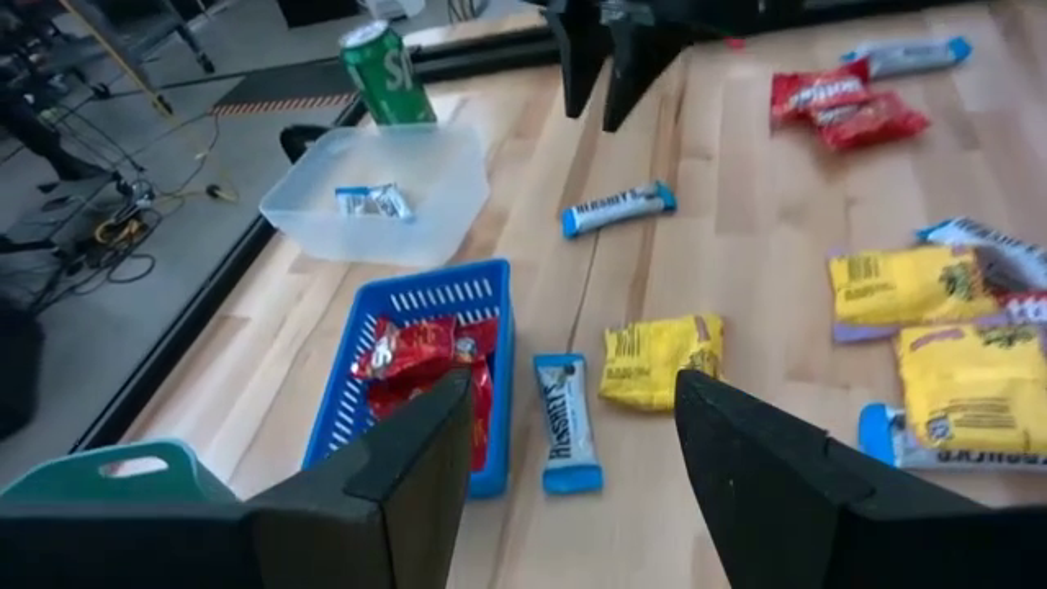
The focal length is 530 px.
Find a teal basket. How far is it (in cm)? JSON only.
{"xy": [82, 476], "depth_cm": 31.9}
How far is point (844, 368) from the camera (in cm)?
29.8
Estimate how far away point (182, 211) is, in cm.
265.3
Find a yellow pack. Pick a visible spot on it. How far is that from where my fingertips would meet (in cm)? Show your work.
Where the fingertips would meet: pixel (577, 392), depth ≈ 11.0 cm
Yellow pack: pixel (663, 346), depth ≈ 32.0 cm
Ahead = object depth - fingertip depth = 32.0 - 11.0 = 21.0 cm
Right of the fingertips ≈ 7.1 cm
Down from the fingertips ≈ 0.9 cm
Distance = sqrt(ahead^2 + right^2 + down^2) = sqrt(21.0^2 + 7.1^2 + 0.9^2) = 22.2 cm
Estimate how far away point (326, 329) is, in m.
0.44
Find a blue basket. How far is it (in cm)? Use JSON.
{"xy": [463, 292], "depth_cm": 36.9}
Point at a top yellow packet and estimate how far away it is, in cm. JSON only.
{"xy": [918, 285], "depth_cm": 29.2}
